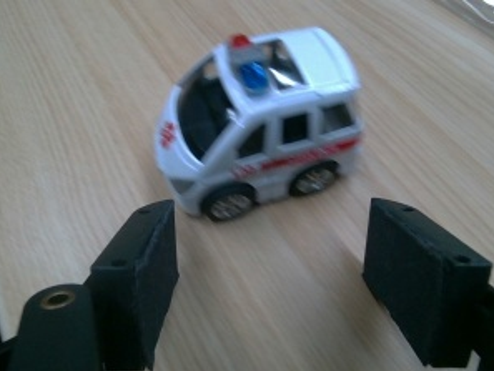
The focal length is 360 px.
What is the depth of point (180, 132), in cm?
9.4
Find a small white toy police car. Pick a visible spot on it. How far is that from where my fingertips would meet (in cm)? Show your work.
Where the fingertips would meet: at (268, 227), depth: about 11.2 cm
Small white toy police car: at (263, 118), depth: about 9.9 cm
Forward = object depth - fingertip depth = 9.9 - 11.2 = -1.3 cm
Right of the fingertips: about -0.3 cm
Down from the fingertips: about -3.1 cm
Straight-line distance = sqrt(forward^2 + right^2 + down^2) = sqrt((-1.3)^2 + (-0.3)^2 + (-3.1)^2) = 3.4 cm
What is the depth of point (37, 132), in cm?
13.8
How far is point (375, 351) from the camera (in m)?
0.10
